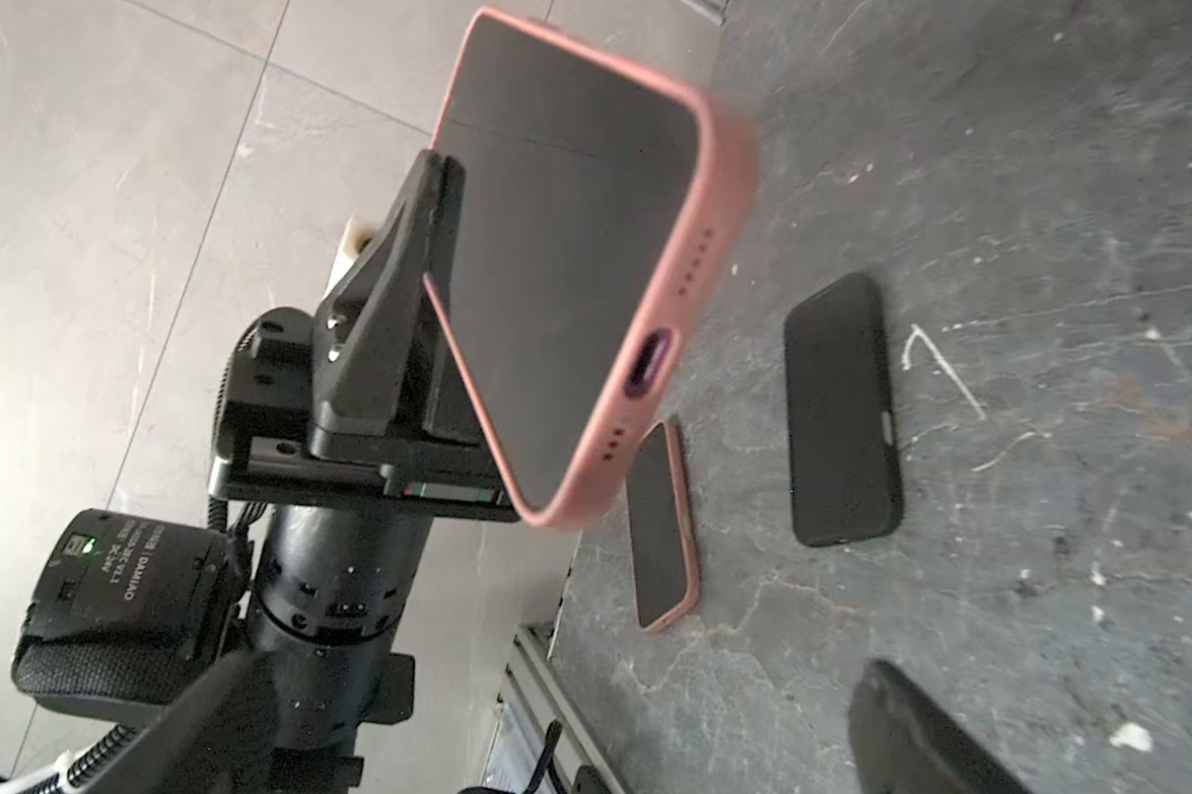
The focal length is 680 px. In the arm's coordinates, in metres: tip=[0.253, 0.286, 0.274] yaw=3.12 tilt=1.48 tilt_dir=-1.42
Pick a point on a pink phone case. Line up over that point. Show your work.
Pink phone case: at (718, 200)
Going straight down, the gripper lands: right of the picture
Error right in the picture ~ 0.056 m (measured parallel to the ground, though from here the point appears left of the landing spot)
Error up in the picture ~ 0.038 m
Picture right, in the arm's axes = (cos(yaw), sin(yaw)) = (cos(3.12), sin(3.12)) = (-1.000, 0.022)
Picture up, in the arm's axes = (-sin(yaw), cos(yaw)) = (-0.022, -1.000)
Move = error right * picture right + error up * picture up = 0.056 * (-1.000, 0.022) + 0.038 * (-0.022, -1.000) = (-0.057, -0.037) m
Target = tip + move = (0.253, 0.286) + (-0.057, -0.037) = (0.196, 0.249) m
Distance to move = sqrt((-0.057)**2 + (-0.037)**2) = 0.068 m
Already lined up (within 0.02 m)? 0.068 >= 0.02, so no
